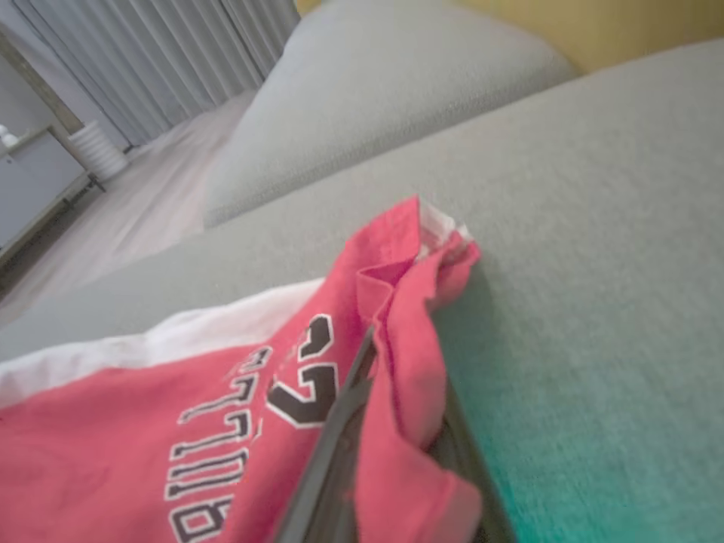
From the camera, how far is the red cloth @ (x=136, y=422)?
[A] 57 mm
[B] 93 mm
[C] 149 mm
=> C
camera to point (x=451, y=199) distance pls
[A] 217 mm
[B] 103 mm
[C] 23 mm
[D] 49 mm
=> A
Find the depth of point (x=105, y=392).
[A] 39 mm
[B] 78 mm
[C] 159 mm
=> C
